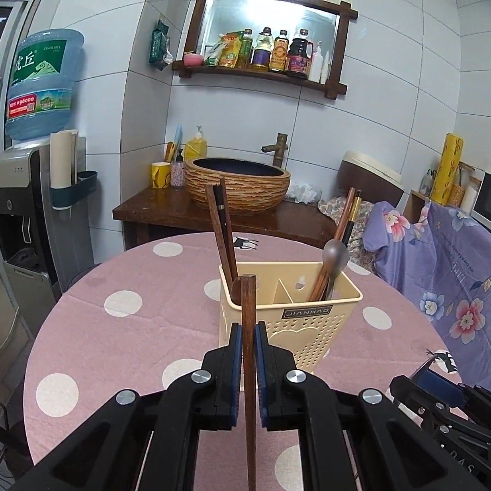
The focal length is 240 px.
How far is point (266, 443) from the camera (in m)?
0.226
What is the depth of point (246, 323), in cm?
11.2
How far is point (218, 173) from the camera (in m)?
0.683
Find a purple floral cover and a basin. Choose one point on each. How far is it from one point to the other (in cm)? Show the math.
Purple floral cover: pixel (457, 272), depth ≈ 66.5 cm
Basin: pixel (255, 187), depth ≈ 70.6 cm
Offset across the image ≈ 80.2 cm
Depth offset = 70.6 - 66.5 = 4.1 cm
Straight-line distance = √(offset across the image² + depth offset²) = √(80.2² + 4.1²) = 80.3 cm
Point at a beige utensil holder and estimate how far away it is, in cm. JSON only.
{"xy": [304, 327], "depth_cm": 23.4}
